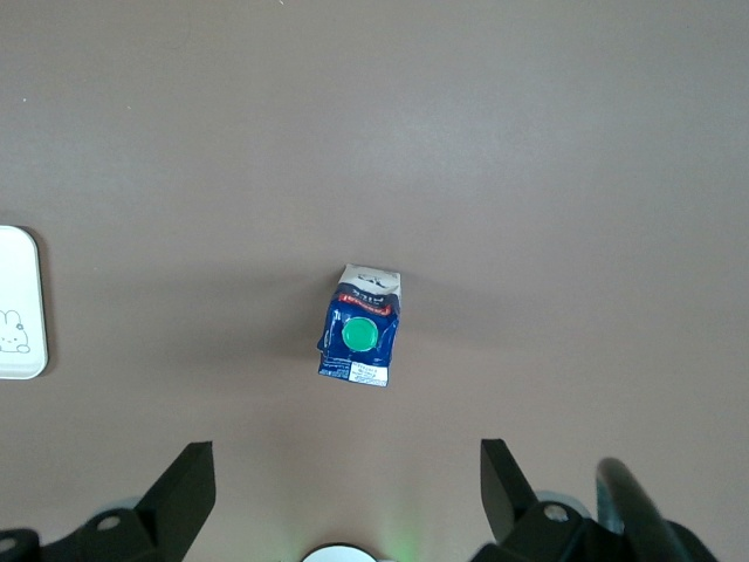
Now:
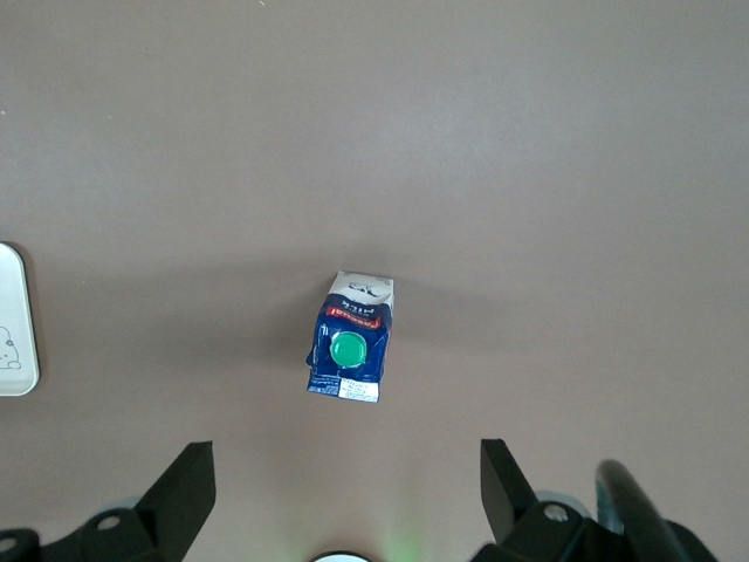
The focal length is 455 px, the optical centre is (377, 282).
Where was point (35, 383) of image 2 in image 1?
[43, 368]
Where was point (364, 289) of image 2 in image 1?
[373, 280]
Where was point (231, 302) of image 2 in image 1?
[240, 292]
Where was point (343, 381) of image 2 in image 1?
[353, 364]
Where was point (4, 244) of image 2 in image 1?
[19, 228]
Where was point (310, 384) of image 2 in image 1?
[322, 367]
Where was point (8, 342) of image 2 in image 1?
[18, 326]
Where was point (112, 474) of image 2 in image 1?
[115, 461]
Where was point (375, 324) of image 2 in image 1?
[385, 311]
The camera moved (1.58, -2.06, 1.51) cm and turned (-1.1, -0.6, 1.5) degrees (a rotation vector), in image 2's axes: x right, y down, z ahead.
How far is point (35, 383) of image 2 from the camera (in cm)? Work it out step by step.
Same point in image 1: (43, 368)
Lens distortion: small
Without the rotation = (43, 368) rotated by (1.1, 0.6, -1.5) degrees = (54, 367)
Shift in x = 54 − 35 = 19 px
Pixels from centre = 54 − 377 = -323 px
Depth = (focal length × move right − pixels from centre × move ahead) ÷ shift = (455 × 1.58 − (-323) × 1.51) ÷ 19 = (718.9 − (-487.73)) ÷ 19 = 1206.63 ÷ 19 = 63.5 cm
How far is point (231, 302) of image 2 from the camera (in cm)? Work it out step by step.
Same point in image 1: (240, 292)
Lens distortion: small
Without the rotation = (240, 292) rotated by (1.1, 0.6, -1.5) degrees = (245, 287)
Shift in y = 287 − 302 = -15 px
Pixels from centre = 287 − 282 = 5 px
Depth = (focal length × move down − pixels from centre × move ahead) ÷ shift = (455 × (-2.06) − 5 × 1.51) ÷ (-15) = (-937.3 − 7.55) ÷ (-15) = -944.85 ÷ (-15) = 63.0 cm
